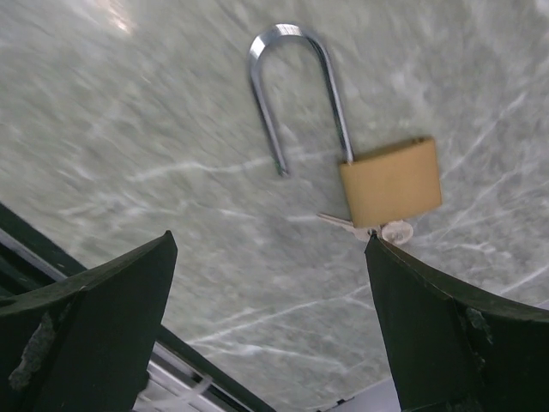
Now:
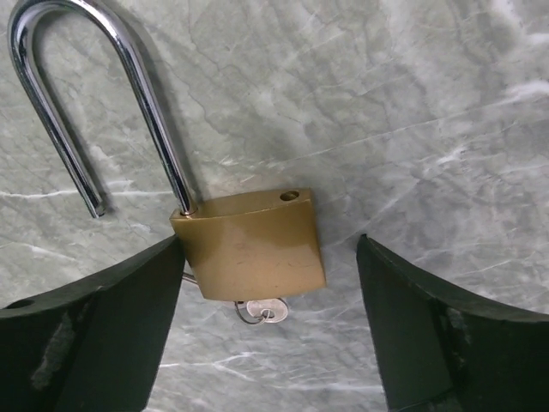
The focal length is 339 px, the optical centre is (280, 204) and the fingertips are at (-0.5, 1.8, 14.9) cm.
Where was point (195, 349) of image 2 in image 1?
[331, 285]
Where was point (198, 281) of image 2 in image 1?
[348, 217]
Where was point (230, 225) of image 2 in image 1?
[380, 166]
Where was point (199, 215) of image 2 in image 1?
[358, 161]
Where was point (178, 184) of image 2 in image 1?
[343, 142]
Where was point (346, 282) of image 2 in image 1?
[448, 207]
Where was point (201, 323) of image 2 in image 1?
[339, 259]
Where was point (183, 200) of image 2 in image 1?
[346, 153]
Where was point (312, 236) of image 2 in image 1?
[434, 167]
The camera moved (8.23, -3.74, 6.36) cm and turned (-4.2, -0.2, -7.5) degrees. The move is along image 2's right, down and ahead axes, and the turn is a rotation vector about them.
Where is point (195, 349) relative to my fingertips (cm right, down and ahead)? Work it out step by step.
Same point in image 1: (331, 285)
Lens distortion: small
With the camera's turn undone = (331, 285) rotated by (4.2, 0.2, 7.5) degrees = (322, 265)
Parallax in x = 322 - 195 = 127 px
Pixels from centre = 322 - 280 = 42 px
Depth = (focal length · move right - pixels from centre · move ahead) / parallax = (339 · 8.23 - 42 · 6.36) / 127 = (2789.97 - 267.12) / 127 = 2522.85 / 127 = 19.9 cm
Right of the camera ≈ -5.1 cm
Down from the camera ≈ 8.6 cm
From the fingertips = (right, down, depth) - fingertips = (-5.1, 8.6, 19.9) - (-0.5, 1.8, 14.9) = (-4.6, 6.8, 5.0) cm
Would the fingertips close on that exact spot? no
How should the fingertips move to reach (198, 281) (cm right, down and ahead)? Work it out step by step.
Same point in image 1: (348, 217)
Lens distortion: small
With the camera's turn undone = (348, 217) rotated by (4.2, 0.2, 7.5) degrees = (349, 201)
Parallax in x = 349 - 198 = 151 px
Pixels from centre = 349 - 280 = 69 px
Depth = (focal length · move right - pixels from centre · move ahead) / parallax = (339 · 8.23 - 69 · 6.36) / 151 = (2789.97 - 438.84) / 151 = 2351.13 / 151 = 15.6 cm
Right of the camera = (x - centre x) · depth / focal length = (198 - 280) · 15.6 / 339 = -3.8 cm
Down from the camera = (y - centre y) · depth / focal length = (281 - 204) · 15.6 / 339 = 3.5 cm
From the fingertips = (right, down, depth) - fingertips = (-3.8, 3.5, 15.6) - (-0.5, 1.8, 14.9) = (-3.3, 1.7, 0.7) cm
Would the fingertips close on that exact spot? maybe
